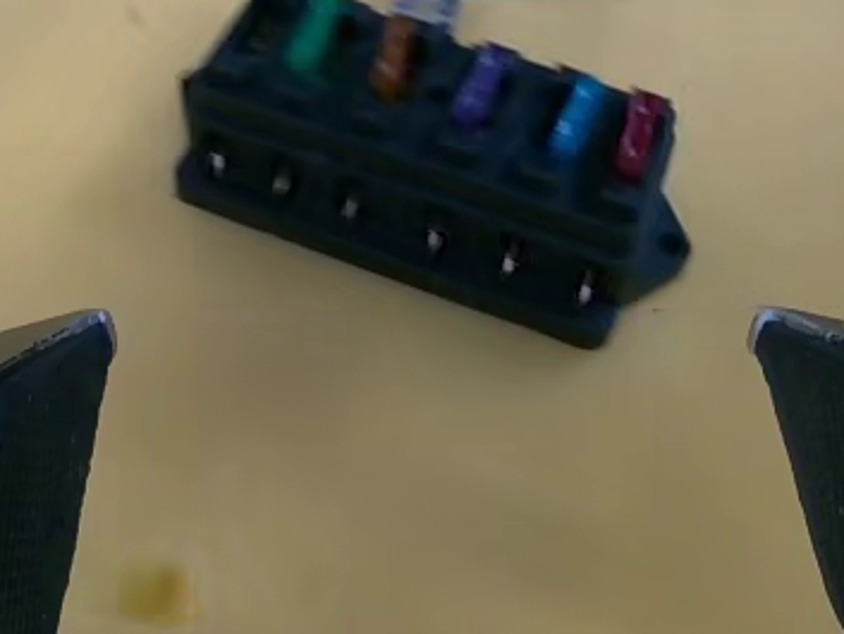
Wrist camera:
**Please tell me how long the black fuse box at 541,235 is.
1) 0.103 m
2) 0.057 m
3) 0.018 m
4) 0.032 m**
1

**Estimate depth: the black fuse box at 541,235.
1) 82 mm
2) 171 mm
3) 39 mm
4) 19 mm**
2

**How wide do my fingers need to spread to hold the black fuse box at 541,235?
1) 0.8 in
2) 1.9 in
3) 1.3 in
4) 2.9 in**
2

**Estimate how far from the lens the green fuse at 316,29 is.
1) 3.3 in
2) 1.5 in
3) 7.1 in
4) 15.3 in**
3

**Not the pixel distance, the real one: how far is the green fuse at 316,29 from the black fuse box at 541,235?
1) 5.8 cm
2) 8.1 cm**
1

